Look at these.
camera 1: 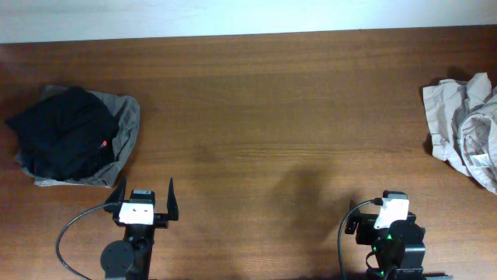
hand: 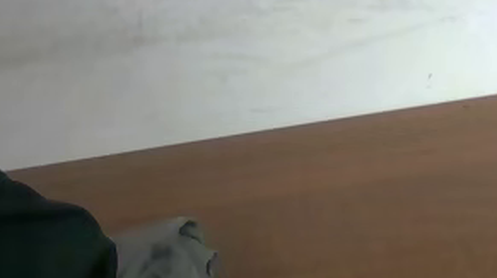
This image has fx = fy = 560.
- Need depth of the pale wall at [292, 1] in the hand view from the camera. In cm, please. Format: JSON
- {"estimate_cm": 57.5}
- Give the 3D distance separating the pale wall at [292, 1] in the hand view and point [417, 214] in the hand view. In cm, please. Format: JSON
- {"estimate_cm": 26.5}
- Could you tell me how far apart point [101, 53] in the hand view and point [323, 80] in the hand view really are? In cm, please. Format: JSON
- {"estimate_cm": 23.3}
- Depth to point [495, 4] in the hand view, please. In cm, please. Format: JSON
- {"estimate_cm": 55.8}
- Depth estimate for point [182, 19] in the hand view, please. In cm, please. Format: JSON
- {"estimate_cm": 59.2}
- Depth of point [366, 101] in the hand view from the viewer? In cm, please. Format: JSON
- {"estimate_cm": 61.4}
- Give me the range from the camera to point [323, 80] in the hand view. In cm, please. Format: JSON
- {"estimate_cm": 60.7}
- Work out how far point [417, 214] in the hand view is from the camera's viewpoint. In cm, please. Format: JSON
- {"estimate_cm": 42.1}
